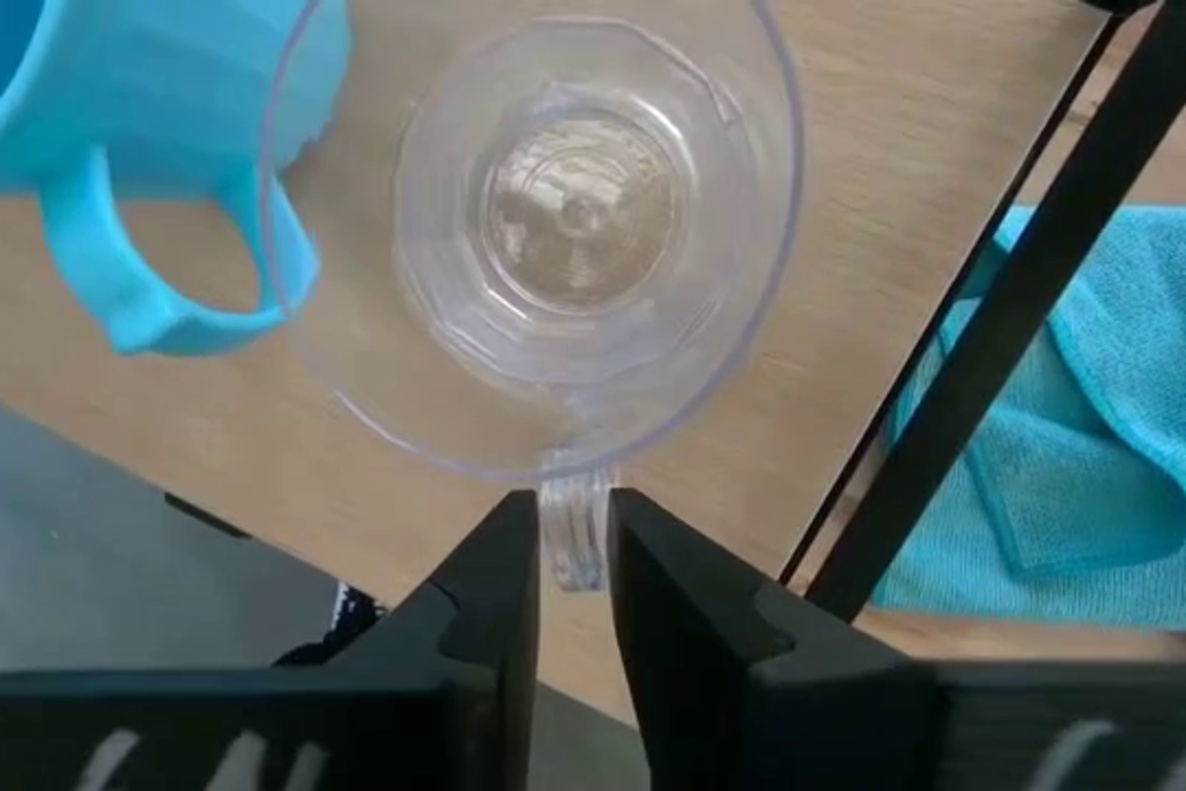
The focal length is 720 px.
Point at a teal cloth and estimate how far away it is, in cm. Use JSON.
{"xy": [1068, 440], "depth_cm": 26.7}
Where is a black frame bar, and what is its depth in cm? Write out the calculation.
Pixel: (985, 376)
Opposite edges: (989, 291), (1042, 325)
Size in the image = √((1042 − 989)² + (325 − 291)²) = 63 px
True size ≈ 1.1 cm
Distance from the camera = focal length × true size ÷ size in the image = 720 × 1.1 ÷ 63 = 12.6 cm
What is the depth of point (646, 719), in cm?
8.6
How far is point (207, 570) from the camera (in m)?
1.267
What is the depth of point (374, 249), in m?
0.181
